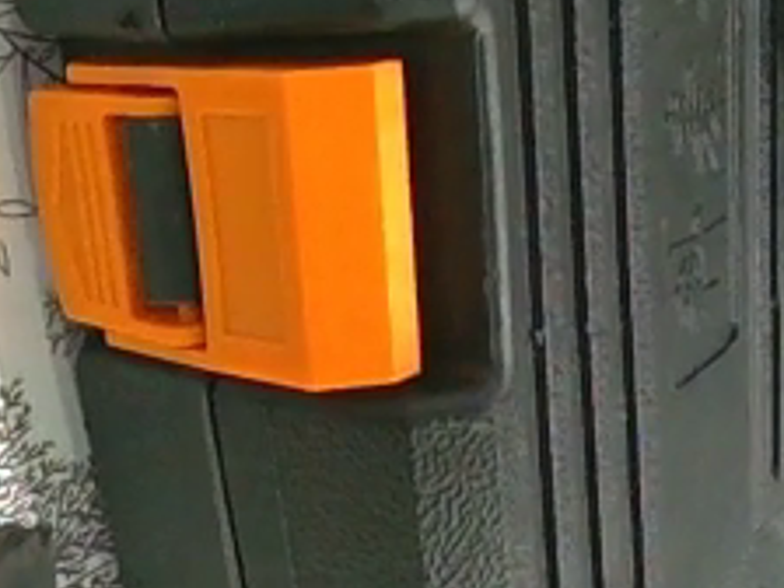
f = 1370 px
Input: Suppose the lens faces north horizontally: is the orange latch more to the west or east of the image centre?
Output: west
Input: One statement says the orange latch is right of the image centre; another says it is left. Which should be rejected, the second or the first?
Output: the first
